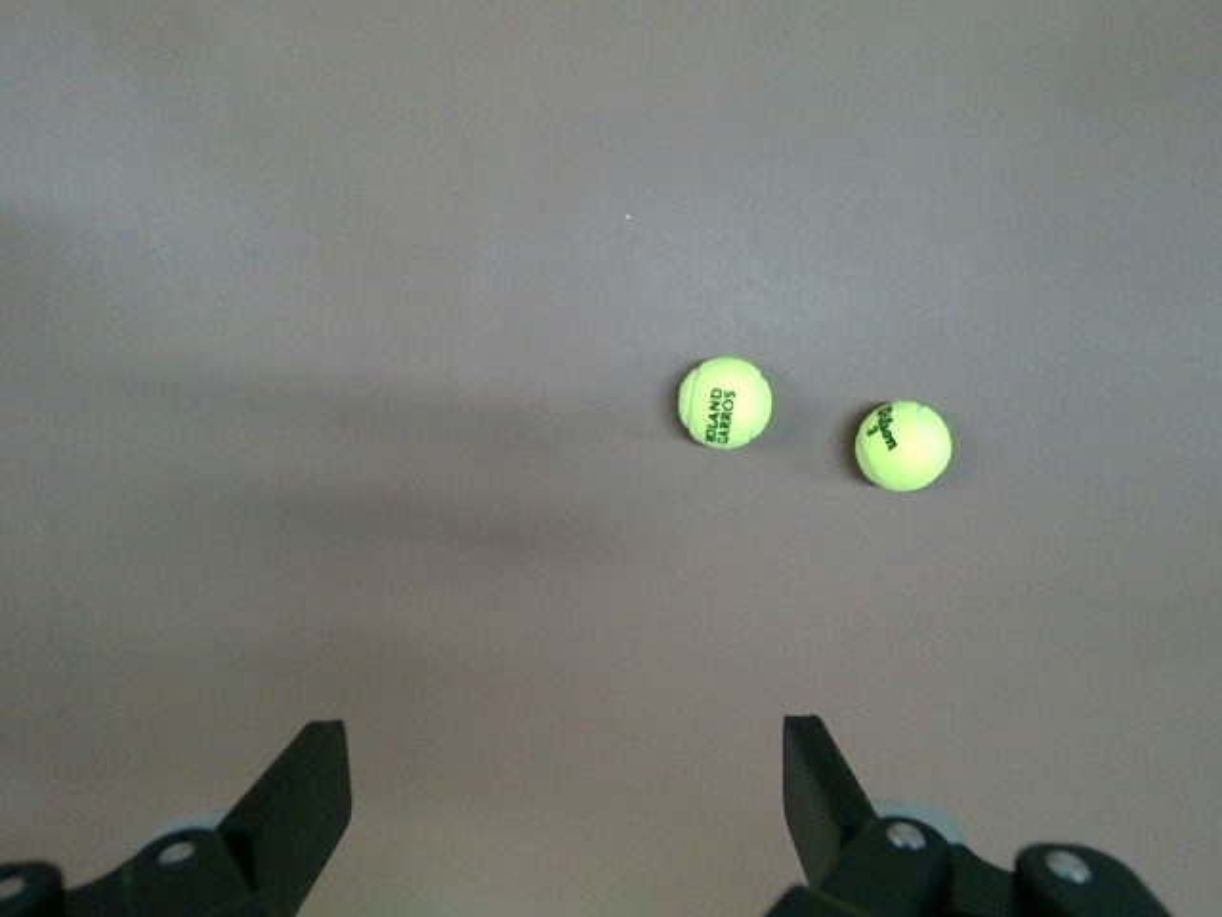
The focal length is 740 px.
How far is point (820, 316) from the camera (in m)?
0.574
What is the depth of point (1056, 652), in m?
0.613
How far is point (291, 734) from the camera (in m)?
0.627
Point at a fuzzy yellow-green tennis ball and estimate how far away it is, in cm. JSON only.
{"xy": [722, 392], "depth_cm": 52.6}
